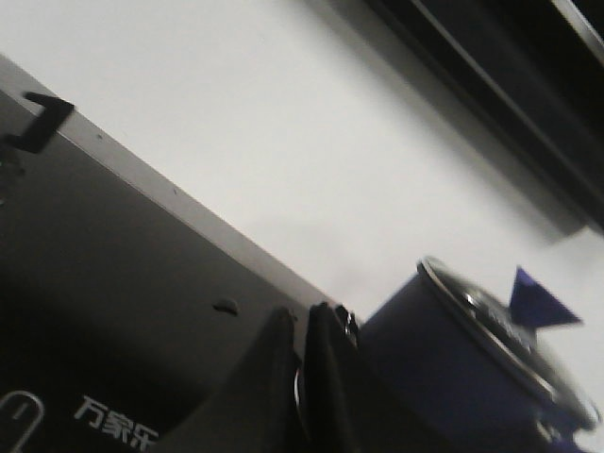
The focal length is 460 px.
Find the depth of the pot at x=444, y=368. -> 12 inches
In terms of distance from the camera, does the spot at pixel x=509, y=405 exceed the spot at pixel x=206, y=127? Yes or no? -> No
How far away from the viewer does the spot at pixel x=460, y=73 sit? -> 19 inches
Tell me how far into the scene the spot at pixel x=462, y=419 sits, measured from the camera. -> 12 inches
